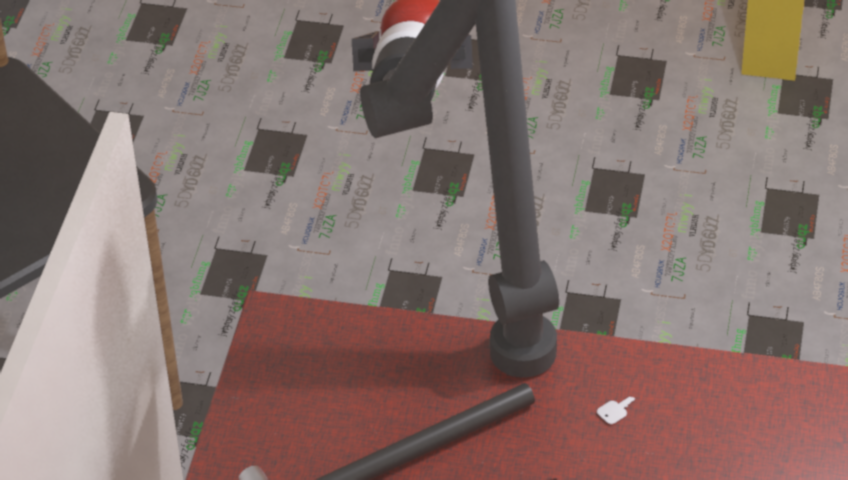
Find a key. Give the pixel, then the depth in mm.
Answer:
[614,411], 2618 mm

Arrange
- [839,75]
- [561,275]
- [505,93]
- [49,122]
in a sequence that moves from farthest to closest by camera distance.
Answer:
[839,75] > [561,275] > [49,122] > [505,93]

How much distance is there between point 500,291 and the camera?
2.582 m

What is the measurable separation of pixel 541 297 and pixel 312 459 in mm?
294

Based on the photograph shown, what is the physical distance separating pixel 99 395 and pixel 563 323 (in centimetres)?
143.9

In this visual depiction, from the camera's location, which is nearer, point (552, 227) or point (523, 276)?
point (523, 276)

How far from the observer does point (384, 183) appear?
4.195 metres

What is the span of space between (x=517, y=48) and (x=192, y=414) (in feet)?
5.064

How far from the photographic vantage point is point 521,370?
2.647m

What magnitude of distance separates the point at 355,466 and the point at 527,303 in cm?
24.8

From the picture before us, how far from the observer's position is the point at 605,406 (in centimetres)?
262.3

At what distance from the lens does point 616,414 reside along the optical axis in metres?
2.615

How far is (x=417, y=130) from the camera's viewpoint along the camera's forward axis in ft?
14.060

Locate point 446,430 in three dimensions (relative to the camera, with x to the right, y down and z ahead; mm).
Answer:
(24, 199, 2580)

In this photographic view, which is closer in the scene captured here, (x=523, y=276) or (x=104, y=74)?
(x=523, y=276)

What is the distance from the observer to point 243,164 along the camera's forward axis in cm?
423.7

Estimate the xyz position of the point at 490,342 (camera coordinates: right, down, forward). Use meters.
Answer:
(0.072, 0.110, 2.658)

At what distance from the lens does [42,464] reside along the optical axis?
246.5cm
